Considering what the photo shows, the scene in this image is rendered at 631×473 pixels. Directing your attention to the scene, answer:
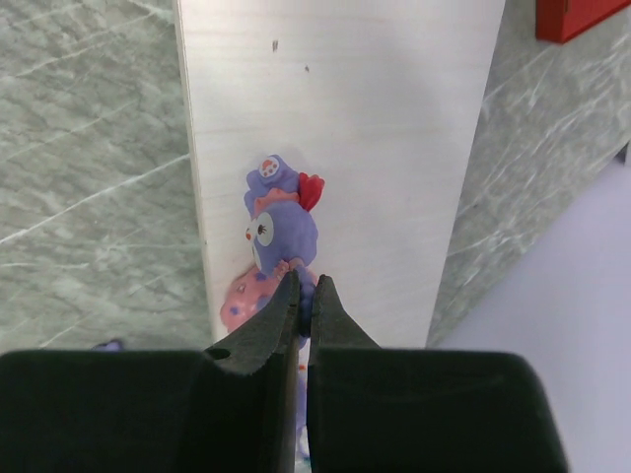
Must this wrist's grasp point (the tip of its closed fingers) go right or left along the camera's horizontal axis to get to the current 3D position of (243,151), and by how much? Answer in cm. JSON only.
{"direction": "left", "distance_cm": 3.7}

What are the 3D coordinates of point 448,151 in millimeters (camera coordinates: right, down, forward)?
(89, -59, 277)

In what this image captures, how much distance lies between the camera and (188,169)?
0.850 feet

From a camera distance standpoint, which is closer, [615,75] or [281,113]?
[281,113]

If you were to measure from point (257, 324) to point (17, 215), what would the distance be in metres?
0.211

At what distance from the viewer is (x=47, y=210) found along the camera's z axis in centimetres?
23.0

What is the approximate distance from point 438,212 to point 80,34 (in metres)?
0.254

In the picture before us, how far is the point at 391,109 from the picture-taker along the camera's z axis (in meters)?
0.238

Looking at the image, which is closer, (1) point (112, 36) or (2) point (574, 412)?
(1) point (112, 36)

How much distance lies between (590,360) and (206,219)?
488mm

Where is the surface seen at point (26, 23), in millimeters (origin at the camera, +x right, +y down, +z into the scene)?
(-146, -104, 189)

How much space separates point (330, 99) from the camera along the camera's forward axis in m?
0.214

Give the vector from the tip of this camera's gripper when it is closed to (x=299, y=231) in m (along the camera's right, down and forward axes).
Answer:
(-0.005, -0.020, 0.014)

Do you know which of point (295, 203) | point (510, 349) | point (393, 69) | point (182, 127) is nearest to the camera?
point (295, 203)

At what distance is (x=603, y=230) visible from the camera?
0.529 meters

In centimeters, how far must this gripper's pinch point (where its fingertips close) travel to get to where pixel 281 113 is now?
10.1

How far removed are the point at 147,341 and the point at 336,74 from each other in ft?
0.800

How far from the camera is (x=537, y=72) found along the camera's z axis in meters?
0.377

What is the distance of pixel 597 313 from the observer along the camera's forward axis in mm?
484

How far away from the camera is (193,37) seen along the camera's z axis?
17.0 centimetres

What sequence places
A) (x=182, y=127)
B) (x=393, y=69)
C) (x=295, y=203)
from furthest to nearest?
(x=182, y=127), (x=393, y=69), (x=295, y=203)

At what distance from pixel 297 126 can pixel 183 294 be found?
16.7cm

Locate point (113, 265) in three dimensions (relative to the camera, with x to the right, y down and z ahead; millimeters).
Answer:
(-143, 21, 264)

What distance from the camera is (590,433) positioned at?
1.409ft

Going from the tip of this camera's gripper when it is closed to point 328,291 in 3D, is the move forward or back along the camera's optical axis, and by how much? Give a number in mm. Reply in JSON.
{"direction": "back", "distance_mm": 29}

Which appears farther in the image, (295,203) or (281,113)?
(281,113)

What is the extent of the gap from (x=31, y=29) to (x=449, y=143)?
0.823ft
